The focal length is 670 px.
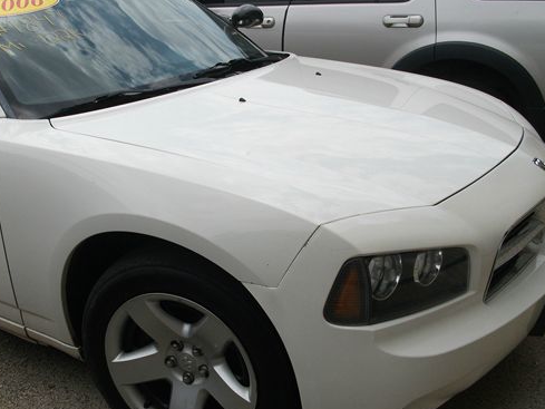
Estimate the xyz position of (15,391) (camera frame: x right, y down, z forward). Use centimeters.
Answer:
(-102, 74, 261)

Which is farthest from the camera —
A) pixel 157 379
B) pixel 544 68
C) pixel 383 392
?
pixel 544 68

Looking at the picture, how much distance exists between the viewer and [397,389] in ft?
5.93

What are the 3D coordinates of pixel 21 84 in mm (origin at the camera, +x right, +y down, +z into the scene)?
(-919, -441, 2427)

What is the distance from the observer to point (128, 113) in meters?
2.37

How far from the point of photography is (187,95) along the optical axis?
8.51 feet

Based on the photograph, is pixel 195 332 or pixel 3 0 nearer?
pixel 195 332

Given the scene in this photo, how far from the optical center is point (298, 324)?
1794 millimetres

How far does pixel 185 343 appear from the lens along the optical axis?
211 centimetres

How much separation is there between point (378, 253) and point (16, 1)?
1.90 m

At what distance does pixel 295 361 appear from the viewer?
6.01 feet

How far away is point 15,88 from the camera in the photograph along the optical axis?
2.41 m

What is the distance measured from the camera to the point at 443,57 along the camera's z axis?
14.5 feet

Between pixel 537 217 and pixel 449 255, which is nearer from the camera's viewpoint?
pixel 449 255

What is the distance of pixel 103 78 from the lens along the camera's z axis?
256 cm

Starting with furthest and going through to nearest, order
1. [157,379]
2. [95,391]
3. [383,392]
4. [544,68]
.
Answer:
[544,68] > [95,391] > [157,379] > [383,392]

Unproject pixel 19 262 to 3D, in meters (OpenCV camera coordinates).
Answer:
(-0.88, 0.20, 2.31)

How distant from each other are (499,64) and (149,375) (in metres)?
3.11

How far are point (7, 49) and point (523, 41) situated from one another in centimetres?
308

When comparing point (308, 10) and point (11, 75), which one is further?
point (308, 10)

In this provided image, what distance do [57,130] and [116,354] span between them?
78 cm

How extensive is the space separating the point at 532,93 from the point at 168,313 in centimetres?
306

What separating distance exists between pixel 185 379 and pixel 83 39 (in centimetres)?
142
